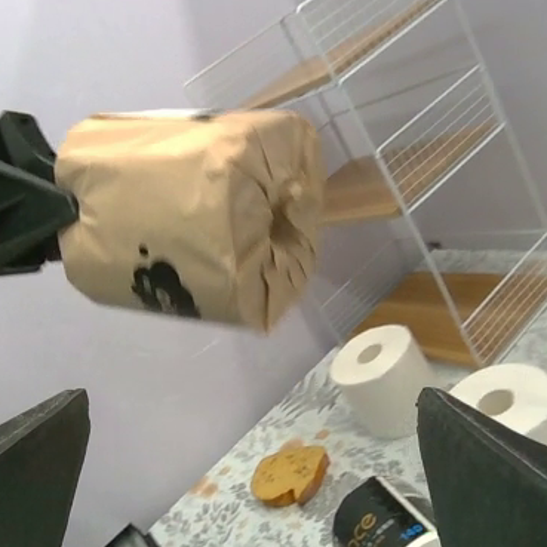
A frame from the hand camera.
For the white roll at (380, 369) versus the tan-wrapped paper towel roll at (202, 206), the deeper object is the white roll.
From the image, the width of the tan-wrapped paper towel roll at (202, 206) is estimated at 121 mm.
